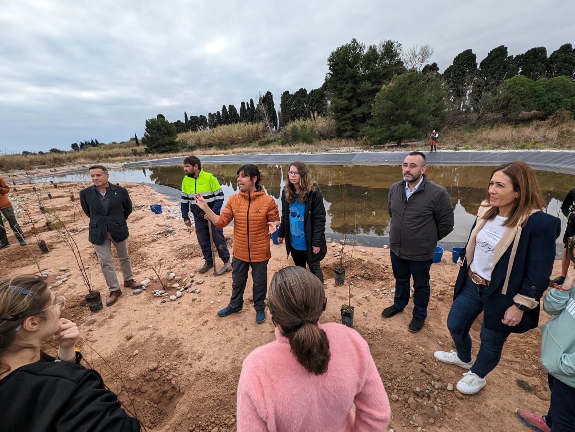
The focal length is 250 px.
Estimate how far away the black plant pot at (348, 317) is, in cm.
268.2
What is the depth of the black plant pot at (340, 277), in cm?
357.0
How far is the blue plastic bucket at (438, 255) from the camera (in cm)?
395.3
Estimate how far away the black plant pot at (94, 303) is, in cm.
333.2
